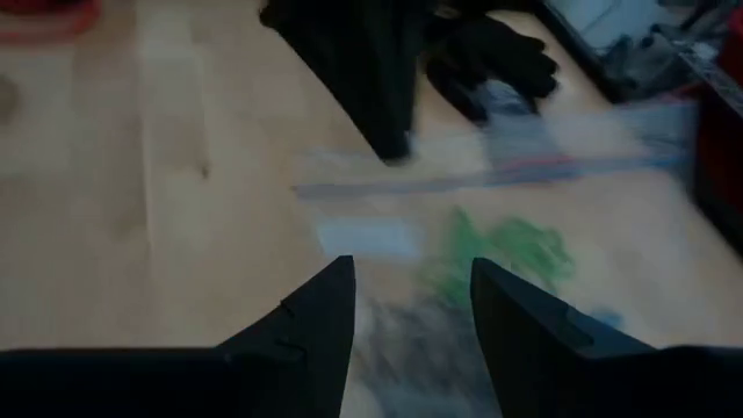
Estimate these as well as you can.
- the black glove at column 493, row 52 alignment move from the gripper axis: Right 0.116 metres, up 0.073 metres.
